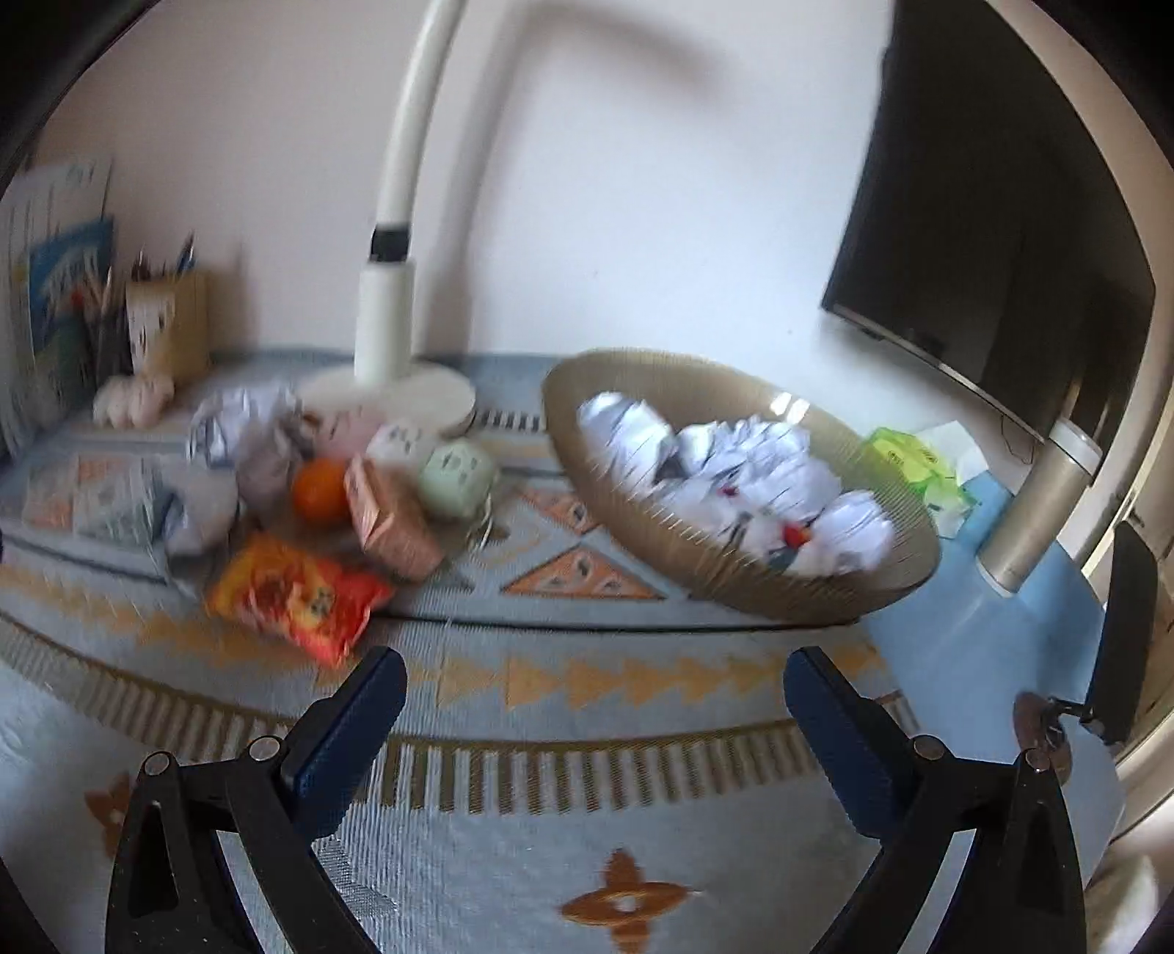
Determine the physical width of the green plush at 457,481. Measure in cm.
Somewhere near 4.0 centimetres.
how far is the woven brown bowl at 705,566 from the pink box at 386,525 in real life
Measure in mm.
Just about 133 millimetres.
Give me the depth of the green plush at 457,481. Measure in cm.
Around 23.2 centimetres.
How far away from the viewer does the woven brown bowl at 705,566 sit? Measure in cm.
Roughly 17.3 centimetres from the viewpoint.
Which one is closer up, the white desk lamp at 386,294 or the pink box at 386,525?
The pink box, it seems.
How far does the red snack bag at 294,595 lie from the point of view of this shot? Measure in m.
0.153 metres from the camera.
